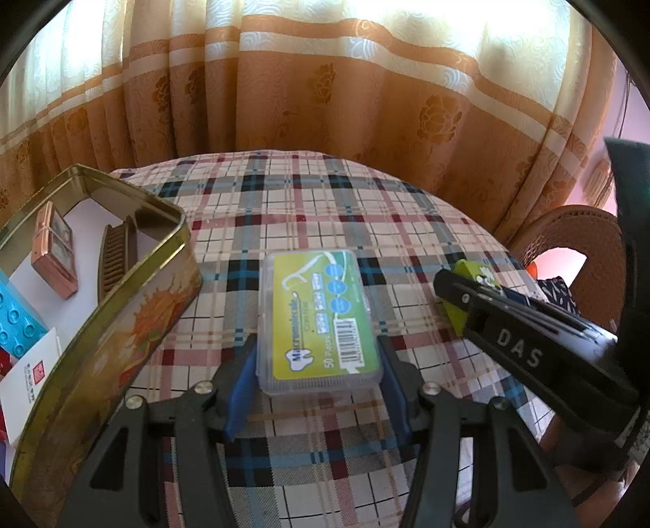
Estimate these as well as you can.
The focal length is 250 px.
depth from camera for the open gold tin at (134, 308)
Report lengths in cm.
~8.9 centimetres
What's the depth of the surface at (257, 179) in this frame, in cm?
~21.8 centimetres
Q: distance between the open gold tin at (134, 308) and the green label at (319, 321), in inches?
~3.3 inches
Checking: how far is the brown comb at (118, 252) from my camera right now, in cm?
~11.9 centimetres
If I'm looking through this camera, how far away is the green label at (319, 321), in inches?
~4.2 inches
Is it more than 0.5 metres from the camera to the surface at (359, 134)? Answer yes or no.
no
